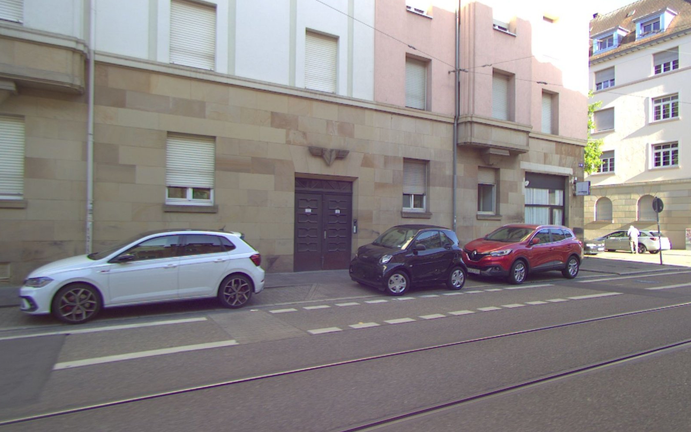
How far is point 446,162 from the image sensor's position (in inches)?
619

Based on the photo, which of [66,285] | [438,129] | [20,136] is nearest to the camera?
[66,285]

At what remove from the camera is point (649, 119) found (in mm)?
30872

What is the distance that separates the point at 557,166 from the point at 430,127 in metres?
7.42

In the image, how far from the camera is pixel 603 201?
33.9 meters

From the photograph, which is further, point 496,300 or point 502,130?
point 502,130

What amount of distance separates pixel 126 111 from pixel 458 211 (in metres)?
11.4

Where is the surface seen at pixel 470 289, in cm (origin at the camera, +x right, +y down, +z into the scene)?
(302, 171, 1024)

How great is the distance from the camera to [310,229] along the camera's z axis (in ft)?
44.0

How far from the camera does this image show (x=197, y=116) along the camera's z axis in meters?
11.5

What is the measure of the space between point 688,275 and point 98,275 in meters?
15.7

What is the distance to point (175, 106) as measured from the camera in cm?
1120

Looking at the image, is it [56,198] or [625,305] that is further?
[56,198]

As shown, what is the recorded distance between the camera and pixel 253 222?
482 inches

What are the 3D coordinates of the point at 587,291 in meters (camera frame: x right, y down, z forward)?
(5.60, 1.68, 9.74)

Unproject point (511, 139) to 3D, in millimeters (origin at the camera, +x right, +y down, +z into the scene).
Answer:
(6536, -2891, 16641)

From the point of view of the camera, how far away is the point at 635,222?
31.5 meters

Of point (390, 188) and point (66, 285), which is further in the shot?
point (390, 188)

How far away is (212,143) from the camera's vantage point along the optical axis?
11742 millimetres

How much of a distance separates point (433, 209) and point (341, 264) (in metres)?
4.07

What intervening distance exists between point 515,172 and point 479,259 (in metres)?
7.34

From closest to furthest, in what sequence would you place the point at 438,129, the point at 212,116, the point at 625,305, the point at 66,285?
1. the point at 66,285
2. the point at 625,305
3. the point at 212,116
4. the point at 438,129

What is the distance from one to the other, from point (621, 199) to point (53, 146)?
35.8 meters
